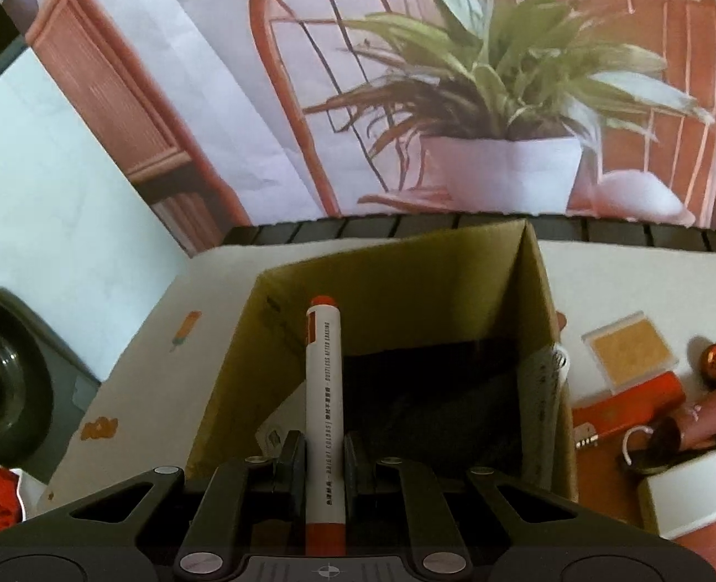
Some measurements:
| deeper object, the marker at <324, 401> vs the open cardboard box at <387, 285> | The open cardboard box. |
| the surface at <292, 237>/the surface at <569, 511> farther from lens | The surface at <292, 237>. |
| distance from camera to the surface at <531, 154> | 31 cm. |
